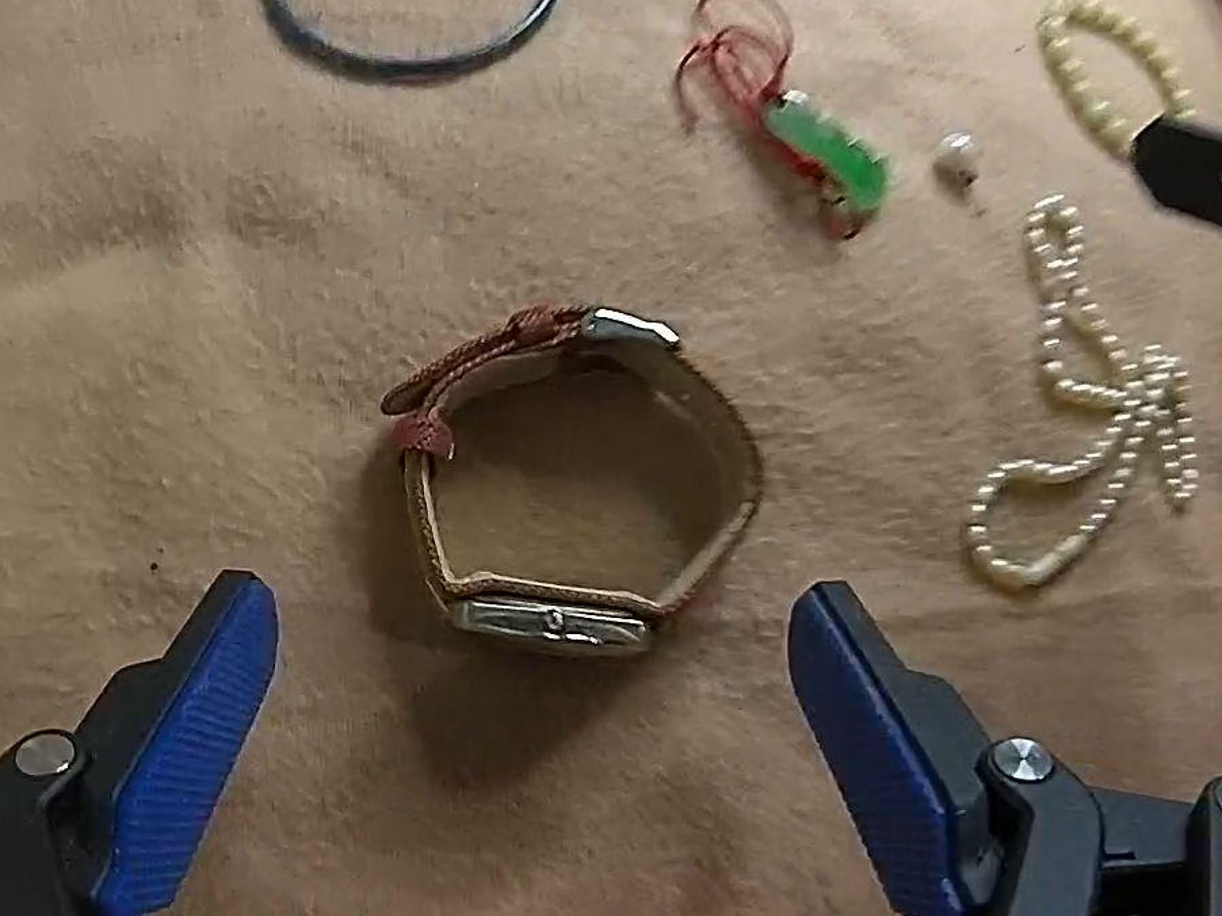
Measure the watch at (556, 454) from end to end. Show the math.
Actual span ≈ 5.5 cm
Endpoints: (482, 335), (662, 625)
Span in the image = sqrt((662 - 482)^2 + (625 - 335)^2) = 341 px
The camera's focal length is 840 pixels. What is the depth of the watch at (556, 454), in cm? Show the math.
Distance from the camera = focal length * actual span / span in the image = 840 * 5.5 / 341 = 13.5 cm
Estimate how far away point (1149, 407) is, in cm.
15.5
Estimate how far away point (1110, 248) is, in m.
0.171
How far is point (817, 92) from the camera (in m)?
0.177
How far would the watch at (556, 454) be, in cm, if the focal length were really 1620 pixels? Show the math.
Distance from the camera = focal length * actual span / span in the image = 1620 * 5.5 / 341 = 26.1 cm
